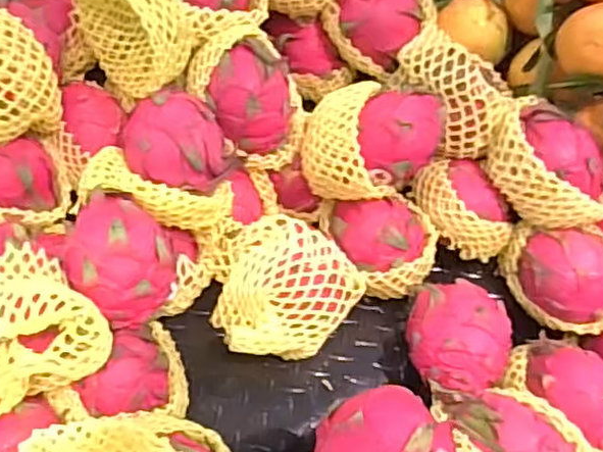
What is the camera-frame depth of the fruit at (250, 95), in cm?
60.2
